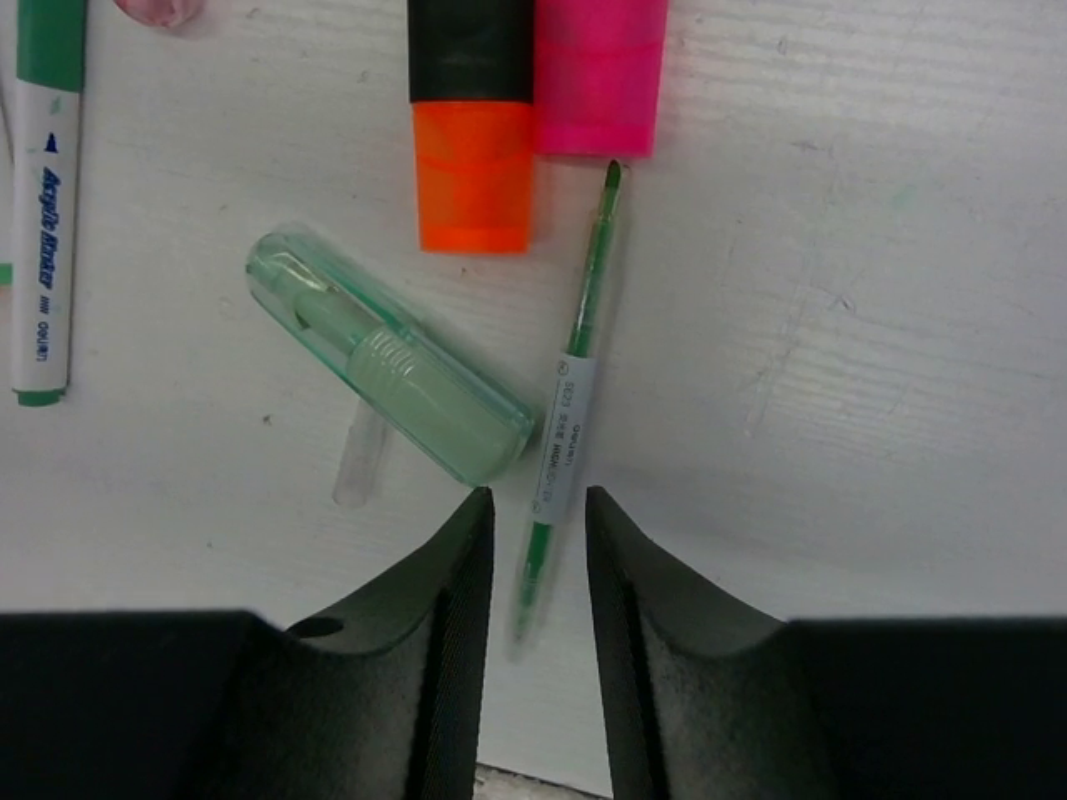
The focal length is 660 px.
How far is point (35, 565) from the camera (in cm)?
23.0
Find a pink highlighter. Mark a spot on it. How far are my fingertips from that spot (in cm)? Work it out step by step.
Where the fingertips would meet: at (540, 489), depth ≈ 14.9 cm
Pink highlighter: at (601, 74), depth ≈ 12.9 cm
Ahead = object depth - fingertip depth = 12.9 - 14.9 = -2.0 cm
Right of the fingertips ≈ 1.2 cm
Down from the fingertips ≈ -8.4 cm
Distance = sqrt(ahead^2 + right^2 + down^2) = sqrt((-2.0)^2 + 1.2^2 + (-8.4)^2) = 8.7 cm
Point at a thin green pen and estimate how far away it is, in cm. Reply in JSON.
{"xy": [571, 400], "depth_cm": 16.8}
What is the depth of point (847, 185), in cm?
14.2
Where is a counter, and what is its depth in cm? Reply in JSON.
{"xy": [834, 334], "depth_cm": 15.4}
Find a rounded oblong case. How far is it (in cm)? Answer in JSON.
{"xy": [392, 359], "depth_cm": 16.5}
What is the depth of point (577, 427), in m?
0.17
